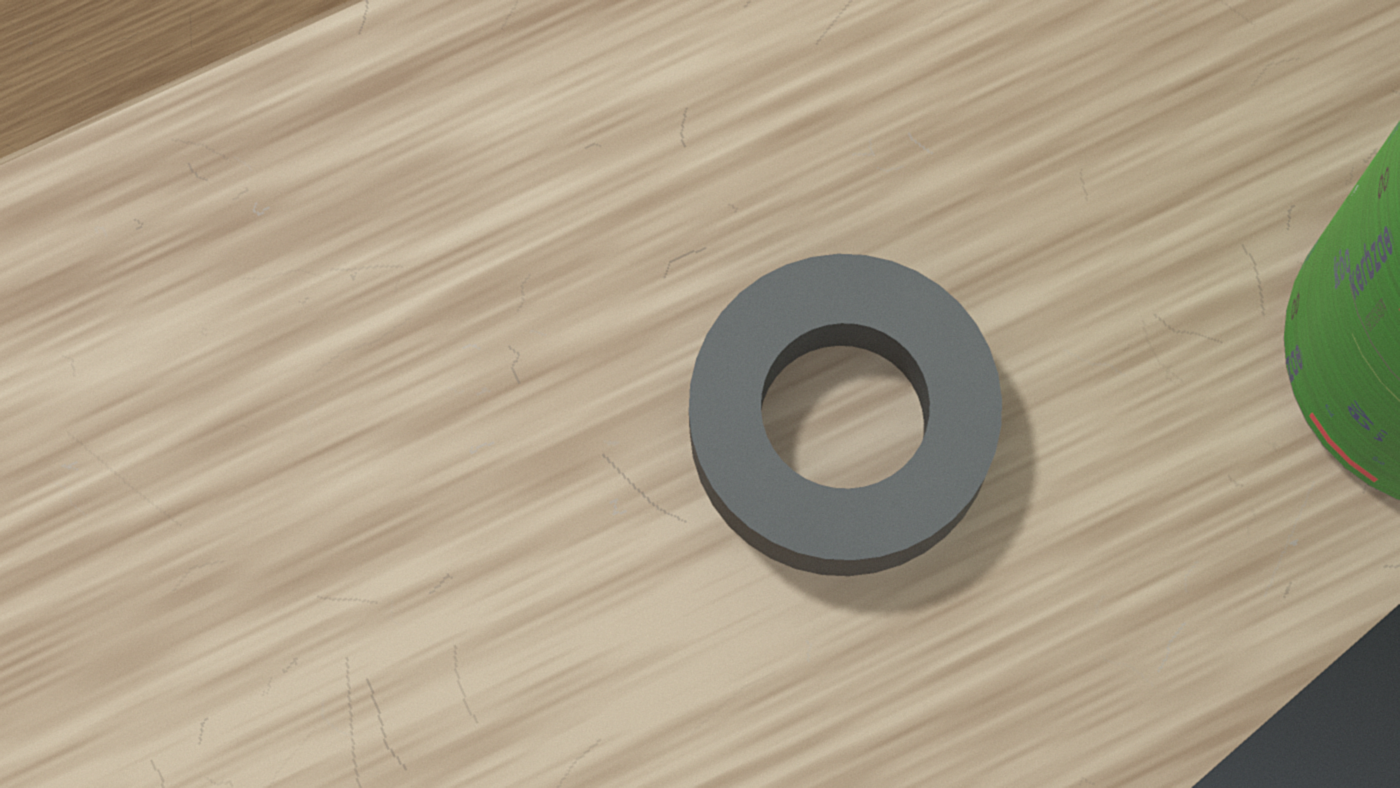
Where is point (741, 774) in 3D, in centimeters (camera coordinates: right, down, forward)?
(0.8, 7.2, 63.0)

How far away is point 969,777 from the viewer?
0.63 metres

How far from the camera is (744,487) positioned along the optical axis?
2.041 ft

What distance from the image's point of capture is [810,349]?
25.41 inches

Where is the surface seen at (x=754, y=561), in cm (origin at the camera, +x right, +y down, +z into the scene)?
(1.1, 3.2, 63.8)

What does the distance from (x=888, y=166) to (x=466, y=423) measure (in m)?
0.10

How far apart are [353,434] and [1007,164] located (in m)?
0.14

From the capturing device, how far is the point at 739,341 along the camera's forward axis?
2.061 feet

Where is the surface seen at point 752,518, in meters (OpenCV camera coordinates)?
(0.010, 0.023, 0.621)

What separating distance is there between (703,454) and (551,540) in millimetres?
37

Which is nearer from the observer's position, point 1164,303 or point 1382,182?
point 1382,182

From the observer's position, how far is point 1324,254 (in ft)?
1.98

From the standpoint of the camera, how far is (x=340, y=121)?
2.158 ft

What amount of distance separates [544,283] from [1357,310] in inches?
6.43

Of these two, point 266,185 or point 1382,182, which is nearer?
point 1382,182

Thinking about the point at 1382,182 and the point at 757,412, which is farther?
the point at 757,412

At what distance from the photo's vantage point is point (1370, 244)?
0.56 meters

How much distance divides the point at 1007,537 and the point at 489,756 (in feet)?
0.35

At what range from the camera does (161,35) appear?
146.8 centimetres

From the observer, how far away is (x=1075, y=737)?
631 mm

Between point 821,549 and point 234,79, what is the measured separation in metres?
0.15
